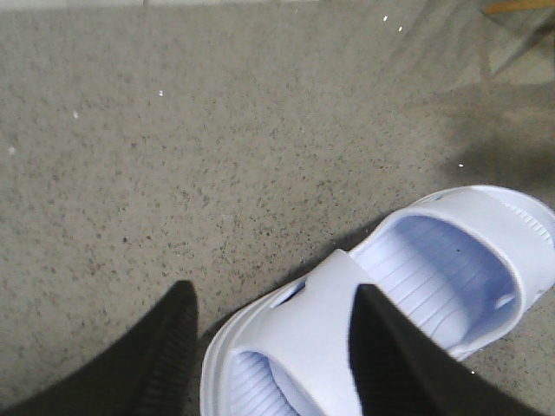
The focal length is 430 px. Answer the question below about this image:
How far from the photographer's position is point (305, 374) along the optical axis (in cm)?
20.8

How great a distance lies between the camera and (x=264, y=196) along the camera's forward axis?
334 millimetres

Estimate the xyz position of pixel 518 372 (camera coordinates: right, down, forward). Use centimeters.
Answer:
(18.1, 13.7, 32.5)

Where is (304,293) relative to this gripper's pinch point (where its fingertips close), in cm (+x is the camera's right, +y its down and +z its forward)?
(1.5, 2.4, 12.1)

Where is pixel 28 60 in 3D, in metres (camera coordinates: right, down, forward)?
(-0.188, -0.098, 0.325)

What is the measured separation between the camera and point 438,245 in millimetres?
302

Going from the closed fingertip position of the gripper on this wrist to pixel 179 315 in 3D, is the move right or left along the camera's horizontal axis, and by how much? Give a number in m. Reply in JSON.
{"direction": "left", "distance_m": 0.022}

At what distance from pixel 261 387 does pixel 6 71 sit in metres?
0.279

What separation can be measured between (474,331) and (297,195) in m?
0.158

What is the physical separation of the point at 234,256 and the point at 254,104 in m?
0.165

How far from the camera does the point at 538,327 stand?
36.2cm

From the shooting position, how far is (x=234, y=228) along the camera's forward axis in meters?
0.305

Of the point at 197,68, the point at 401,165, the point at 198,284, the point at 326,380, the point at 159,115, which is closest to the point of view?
the point at 326,380

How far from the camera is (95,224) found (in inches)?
10.48

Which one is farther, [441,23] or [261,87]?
[441,23]

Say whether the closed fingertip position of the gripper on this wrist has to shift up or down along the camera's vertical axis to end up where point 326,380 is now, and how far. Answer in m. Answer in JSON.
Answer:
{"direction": "down", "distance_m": 0.059}

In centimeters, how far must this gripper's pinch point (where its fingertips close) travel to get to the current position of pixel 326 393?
11.2

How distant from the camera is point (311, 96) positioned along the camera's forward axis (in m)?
0.443

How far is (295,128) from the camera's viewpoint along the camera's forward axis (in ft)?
1.313

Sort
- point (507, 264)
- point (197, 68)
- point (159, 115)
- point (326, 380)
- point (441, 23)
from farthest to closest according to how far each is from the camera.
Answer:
1. point (441, 23)
2. point (197, 68)
3. point (159, 115)
4. point (507, 264)
5. point (326, 380)

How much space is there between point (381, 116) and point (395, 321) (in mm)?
403

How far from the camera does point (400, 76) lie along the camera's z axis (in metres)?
0.543

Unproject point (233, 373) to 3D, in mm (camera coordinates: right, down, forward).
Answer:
(-22, 89, 210)

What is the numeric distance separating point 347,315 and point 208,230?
0.114 m

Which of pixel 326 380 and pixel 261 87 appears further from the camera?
pixel 261 87

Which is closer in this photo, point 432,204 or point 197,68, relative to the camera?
point 432,204

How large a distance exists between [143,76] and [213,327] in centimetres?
22.1
